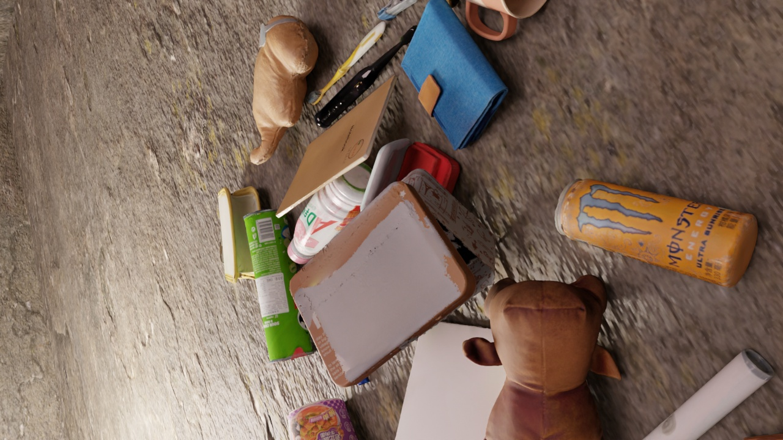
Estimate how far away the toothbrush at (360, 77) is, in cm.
74.7
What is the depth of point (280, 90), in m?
0.809
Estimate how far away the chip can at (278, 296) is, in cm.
88.6
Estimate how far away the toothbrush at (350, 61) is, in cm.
78.1
